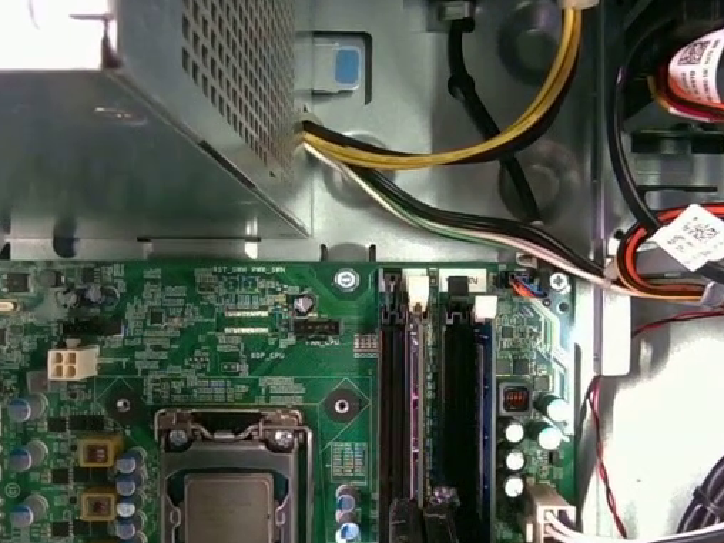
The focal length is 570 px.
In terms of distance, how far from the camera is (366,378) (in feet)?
0.632

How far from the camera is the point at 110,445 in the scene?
187 mm

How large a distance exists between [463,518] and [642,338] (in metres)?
0.095

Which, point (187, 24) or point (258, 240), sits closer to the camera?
point (187, 24)

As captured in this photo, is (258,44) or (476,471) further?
(476,471)

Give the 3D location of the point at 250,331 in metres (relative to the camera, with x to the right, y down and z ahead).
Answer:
(-0.038, 0.021, 0.195)

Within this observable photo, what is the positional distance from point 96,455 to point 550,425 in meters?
0.153

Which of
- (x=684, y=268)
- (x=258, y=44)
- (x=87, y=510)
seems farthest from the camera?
(x=87, y=510)

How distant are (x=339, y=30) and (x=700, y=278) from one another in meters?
0.150

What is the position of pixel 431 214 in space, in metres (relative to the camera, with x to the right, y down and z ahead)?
(0.023, -0.019, 0.190)

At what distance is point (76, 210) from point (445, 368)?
117 mm

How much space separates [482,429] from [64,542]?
0.488ft

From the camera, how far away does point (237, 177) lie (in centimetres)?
10.4

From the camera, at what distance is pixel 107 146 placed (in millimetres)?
81

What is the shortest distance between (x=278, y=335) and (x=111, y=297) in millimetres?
59

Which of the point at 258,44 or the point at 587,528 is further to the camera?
the point at 587,528

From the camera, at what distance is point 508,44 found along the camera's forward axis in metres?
0.208

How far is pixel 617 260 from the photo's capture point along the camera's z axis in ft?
0.561

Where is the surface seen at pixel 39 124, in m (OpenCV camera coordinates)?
(-0.040, -0.018, 0.072)

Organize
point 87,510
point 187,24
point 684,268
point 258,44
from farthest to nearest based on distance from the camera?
point 87,510 → point 684,268 → point 258,44 → point 187,24

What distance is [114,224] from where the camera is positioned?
170 mm

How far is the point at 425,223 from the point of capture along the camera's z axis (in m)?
0.189

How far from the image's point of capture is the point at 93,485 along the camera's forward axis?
194 millimetres
